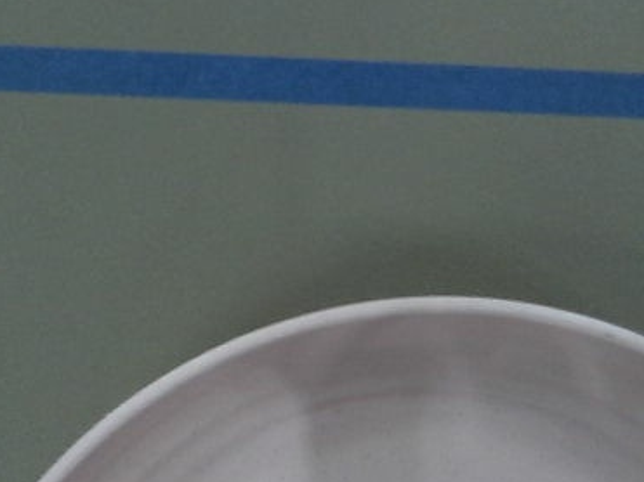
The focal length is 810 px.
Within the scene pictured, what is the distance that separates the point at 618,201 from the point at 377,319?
64mm

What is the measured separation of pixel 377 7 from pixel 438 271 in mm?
59

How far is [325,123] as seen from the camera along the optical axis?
0.587 feet

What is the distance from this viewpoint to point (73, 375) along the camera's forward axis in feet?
0.57

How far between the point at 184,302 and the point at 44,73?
0.192 ft

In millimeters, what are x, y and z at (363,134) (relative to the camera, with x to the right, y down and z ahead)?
(9, -23, 179)

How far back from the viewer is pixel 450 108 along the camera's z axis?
0.590 feet

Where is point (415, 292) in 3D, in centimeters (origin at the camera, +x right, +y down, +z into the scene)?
(2.1, 1.1, 17.8)

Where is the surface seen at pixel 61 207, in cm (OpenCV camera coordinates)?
(-5.7, -0.7, 17.7)

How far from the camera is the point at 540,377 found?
0.16 m

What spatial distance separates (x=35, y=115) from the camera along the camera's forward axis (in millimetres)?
178

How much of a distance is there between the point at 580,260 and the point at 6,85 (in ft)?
0.43

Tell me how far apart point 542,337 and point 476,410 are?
2.2cm

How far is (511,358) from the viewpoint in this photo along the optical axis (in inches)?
6.40

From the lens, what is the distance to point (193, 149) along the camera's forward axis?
0.584 feet

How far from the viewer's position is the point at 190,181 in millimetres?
178

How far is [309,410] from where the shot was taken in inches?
6.53

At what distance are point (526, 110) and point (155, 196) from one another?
0.275 feet
